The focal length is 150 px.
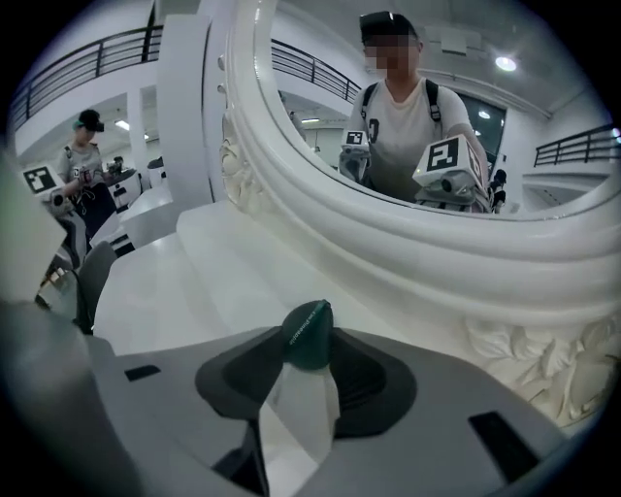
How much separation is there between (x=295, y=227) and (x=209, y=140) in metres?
0.867

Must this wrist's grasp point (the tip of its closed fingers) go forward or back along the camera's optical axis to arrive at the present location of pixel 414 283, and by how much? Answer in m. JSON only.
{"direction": "back", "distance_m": 0.028}

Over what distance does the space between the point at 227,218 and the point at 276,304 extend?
22.0 cm

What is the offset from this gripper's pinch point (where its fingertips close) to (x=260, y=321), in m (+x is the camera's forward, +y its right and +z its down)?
(0.015, -0.035, 0.005)

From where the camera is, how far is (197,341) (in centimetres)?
17.0

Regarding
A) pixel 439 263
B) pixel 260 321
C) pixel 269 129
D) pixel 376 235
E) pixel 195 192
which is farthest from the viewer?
pixel 195 192

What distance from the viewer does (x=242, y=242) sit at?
0.210 meters

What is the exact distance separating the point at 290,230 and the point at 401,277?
130 mm

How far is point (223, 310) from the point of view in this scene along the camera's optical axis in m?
0.126

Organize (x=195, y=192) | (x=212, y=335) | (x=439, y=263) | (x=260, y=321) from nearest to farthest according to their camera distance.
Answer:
1. (x=439, y=263)
2. (x=260, y=321)
3. (x=212, y=335)
4. (x=195, y=192)

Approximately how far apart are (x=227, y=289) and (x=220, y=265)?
43 millimetres

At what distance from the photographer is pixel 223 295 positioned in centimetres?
13.8

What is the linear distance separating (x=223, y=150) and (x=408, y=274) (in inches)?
14.28

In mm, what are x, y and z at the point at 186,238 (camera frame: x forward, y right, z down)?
(212, -211, -32)

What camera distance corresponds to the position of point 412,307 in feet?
0.293

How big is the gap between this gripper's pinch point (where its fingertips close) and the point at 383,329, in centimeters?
7.7

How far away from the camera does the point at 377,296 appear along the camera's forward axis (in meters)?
0.112

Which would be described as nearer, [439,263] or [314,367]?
[439,263]

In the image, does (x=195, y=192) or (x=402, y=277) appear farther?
(x=195, y=192)

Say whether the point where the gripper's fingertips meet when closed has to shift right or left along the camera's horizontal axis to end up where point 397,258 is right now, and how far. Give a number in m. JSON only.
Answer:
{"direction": "right", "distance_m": 0.063}

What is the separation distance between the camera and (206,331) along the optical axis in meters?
0.184

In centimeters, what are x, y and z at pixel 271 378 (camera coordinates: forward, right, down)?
(7.7, -2.4, 7.8)

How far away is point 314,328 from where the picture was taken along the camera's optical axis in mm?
100

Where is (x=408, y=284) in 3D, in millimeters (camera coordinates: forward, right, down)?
(81, 64, 18)

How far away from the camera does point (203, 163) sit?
26.25 inches

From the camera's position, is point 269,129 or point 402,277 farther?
point 269,129

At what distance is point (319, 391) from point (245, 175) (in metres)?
0.298
